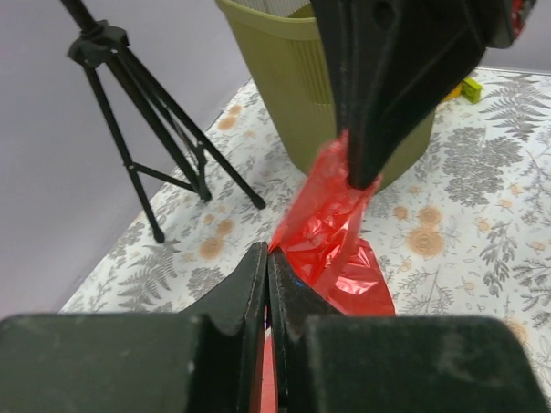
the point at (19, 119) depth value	474 millimeters
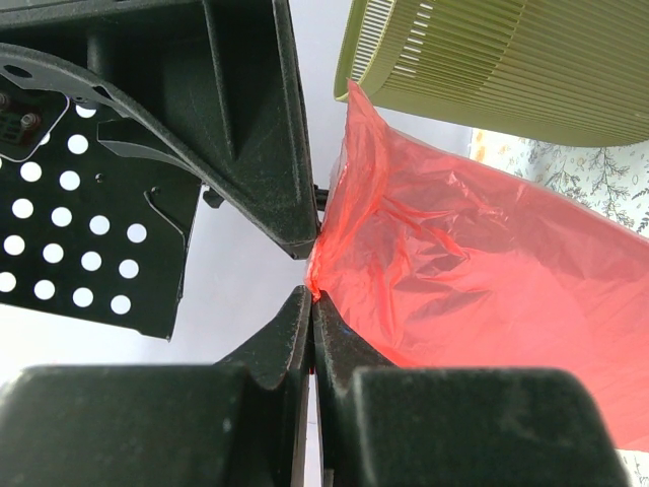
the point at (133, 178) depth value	461 millimeters
